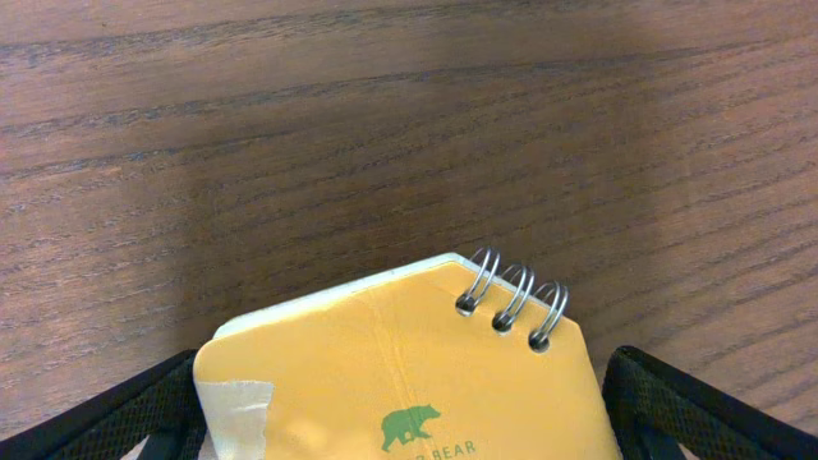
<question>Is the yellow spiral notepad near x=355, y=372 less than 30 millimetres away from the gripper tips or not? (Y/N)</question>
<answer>Y</answer>
